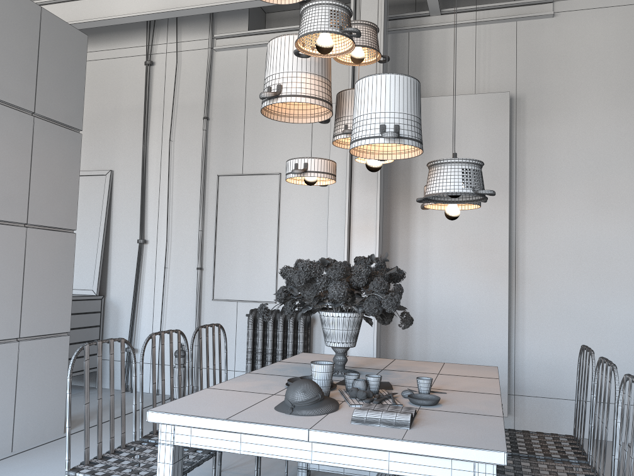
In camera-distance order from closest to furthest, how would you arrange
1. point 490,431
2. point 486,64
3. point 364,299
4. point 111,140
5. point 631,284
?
point 490,431 < point 364,299 < point 631,284 < point 486,64 < point 111,140

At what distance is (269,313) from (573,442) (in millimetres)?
3008

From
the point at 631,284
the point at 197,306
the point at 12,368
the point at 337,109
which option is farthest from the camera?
the point at 197,306

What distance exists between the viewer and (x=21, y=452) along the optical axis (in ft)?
12.9

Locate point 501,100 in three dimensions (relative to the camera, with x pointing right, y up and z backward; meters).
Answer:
(1.65, 1.23, -5.00)

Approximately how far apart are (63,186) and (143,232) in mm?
1826

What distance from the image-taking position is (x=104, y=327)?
6237mm

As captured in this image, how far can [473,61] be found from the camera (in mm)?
5269

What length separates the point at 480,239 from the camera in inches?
195

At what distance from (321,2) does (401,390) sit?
1.82m

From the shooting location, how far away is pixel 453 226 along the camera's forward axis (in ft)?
16.5

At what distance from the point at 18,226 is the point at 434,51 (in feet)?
12.9

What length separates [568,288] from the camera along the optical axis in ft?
16.0

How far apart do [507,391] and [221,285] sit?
2.96 m

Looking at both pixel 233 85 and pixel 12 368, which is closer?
pixel 12 368

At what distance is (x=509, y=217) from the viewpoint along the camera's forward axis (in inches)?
200

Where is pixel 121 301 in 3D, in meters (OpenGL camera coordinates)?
(-2.17, -0.70, -6.20)

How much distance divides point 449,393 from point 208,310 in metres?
3.80

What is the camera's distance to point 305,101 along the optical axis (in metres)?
3.00

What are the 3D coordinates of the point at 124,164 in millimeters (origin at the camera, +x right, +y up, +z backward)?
(-2177, 839, -6325)

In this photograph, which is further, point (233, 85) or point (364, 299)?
point (233, 85)

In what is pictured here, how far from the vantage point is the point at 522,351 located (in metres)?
4.95

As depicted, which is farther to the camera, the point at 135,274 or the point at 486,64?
the point at 135,274
